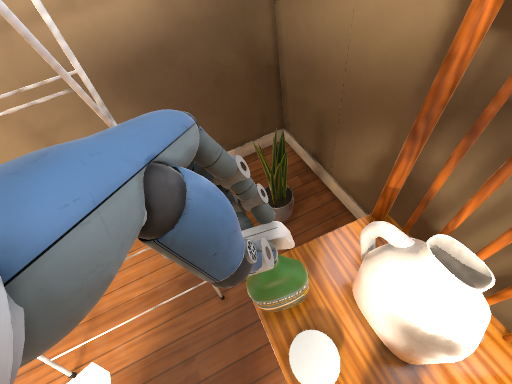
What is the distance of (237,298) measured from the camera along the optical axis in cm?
95.8

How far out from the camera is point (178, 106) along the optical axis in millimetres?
1108

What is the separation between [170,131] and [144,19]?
3.213 feet

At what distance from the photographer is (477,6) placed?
0.951 ft

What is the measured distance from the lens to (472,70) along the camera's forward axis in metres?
0.457

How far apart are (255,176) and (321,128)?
1.521 ft

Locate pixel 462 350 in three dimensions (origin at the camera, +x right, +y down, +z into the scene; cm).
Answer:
(24.8, 19.0, 28.3)

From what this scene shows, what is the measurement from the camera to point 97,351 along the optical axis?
0.918 metres

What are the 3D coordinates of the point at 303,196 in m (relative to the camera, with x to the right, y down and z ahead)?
(0.245, 0.023, 1.220)

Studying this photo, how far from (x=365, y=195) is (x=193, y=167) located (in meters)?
0.896

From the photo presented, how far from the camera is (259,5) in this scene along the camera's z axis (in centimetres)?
96.6

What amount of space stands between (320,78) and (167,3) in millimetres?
616

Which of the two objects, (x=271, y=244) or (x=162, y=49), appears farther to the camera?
(x=162, y=49)

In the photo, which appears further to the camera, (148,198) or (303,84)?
(303,84)

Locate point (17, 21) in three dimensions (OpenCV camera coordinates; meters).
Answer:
(-0.337, -0.241, 0.334)

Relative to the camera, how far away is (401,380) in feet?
1.291

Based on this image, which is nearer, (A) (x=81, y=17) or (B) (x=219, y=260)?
(B) (x=219, y=260)

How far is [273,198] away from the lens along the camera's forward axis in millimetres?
1024

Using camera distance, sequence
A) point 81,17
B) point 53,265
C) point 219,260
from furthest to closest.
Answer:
point 81,17
point 219,260
point 53,265

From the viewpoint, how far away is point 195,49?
0.978m

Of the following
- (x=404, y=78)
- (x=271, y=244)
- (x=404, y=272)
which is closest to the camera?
(x=271, y=244)

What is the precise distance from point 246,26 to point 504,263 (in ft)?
3.804
